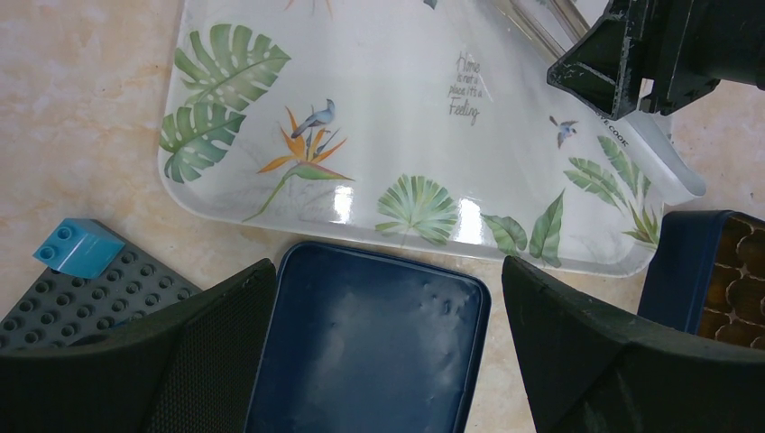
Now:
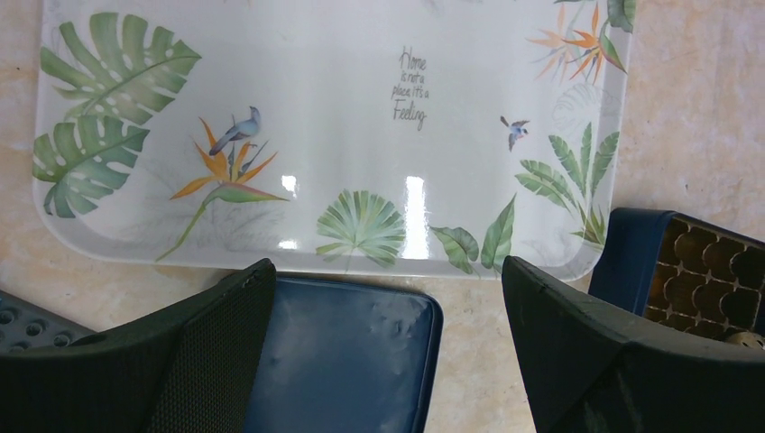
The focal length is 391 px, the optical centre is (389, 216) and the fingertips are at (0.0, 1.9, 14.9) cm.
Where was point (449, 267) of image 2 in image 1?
[498, 254]
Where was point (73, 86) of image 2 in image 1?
[193, 79]
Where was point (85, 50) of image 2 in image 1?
[204, 52]
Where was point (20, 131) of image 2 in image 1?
[152, 113]
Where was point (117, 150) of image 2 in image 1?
[220, 130]
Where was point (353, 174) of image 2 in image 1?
[410, 161]
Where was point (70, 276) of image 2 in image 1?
[175, 232]
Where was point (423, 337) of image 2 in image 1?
[471, 320]
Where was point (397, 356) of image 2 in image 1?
[445, 335]
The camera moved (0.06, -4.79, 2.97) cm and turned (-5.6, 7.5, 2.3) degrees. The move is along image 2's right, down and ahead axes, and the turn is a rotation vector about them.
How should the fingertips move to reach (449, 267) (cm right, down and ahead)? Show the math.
In image 1: (498, 254)
Lens distortion: small
Corrected for the turn = (498, 254) rotated by (5.6, -7.5, -2.3) degrees = (445, 212)
Shift in y = 212 - 267 = -55 px
Pixels from centre = 212 - 216 = -4 px
Depth = (focal length · move down - pixels from centre · move ahead) / shift = (391 · (-4.79) - (-4) · 2.97) / (-55) = (-1872.89 - (-11.88)) / (-55) = -1861.01 / (-55) = 33.8 cm
Right of the camera = (x - centre x) · depth / focal length = (449 - 389) · 33.8 / 391 = 5.2 cm
Down from the camera = (y - centre y) · depth / focal length = (267 - 216) · 33.8 / 391 = 4.4 cm
From the fingertips = (right, down, depth) - fingertips = (5.2, 4.4, 33.8) - (0.0, 1.9, 14.9) = (5.2, 2.5, 18.9) cm
Between the fingers? no
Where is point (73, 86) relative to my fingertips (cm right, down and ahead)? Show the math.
In image 1: (193, 79)
Lens distortion: small
Corrected for the turn = (193, 79) rotated by (5.6, -7.5, -2.3) degrees = (107, 31)
Shift in y = 31 - 86 = -55 px
Pixels from centre = 31 - 216 = -185 px
Depth = (focal length · move down - pixels from centre · move ahead) / shift = (391 · (-4.79) - (-185) · 2.97) / (-55) = (-1872.89 - (-549.45)) / (-55) = -1323.44 / (-55) = 24.1 cm
Right of the camera ≈ -19.8 cm
Down from the camera ≈ -8.2 cm
From the fingertips = (right, down, depth) - fingertips = (-19.8, -8.2, 24.1) - (0.0, 1.9, 14.9) = (-19.8, -10.1, 9.2) cm
Between the fingers? no
